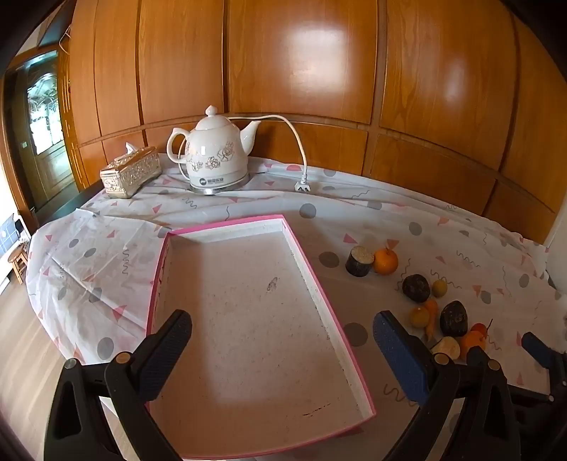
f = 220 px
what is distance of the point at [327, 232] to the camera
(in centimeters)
The camera is 35.6 centimeters from the point at [327, 232].

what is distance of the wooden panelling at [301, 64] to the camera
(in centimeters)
The camera is 36.8 centimeters from the wooden panelling at [301, 64].

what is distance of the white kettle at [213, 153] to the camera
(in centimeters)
The camera is 40.9 centimeters from the white kettle at [213, 153].

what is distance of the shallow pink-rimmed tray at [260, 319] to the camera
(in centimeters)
The camera is 22.9 centimeters from the shallow pink-rimmed tray at [260, 319].

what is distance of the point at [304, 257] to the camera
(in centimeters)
The camera is 26.6 centimeters from the point at [304, 257].

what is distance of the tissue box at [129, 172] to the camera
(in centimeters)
The camera is 45.9 centimeters from the tissue box at [129, 172].

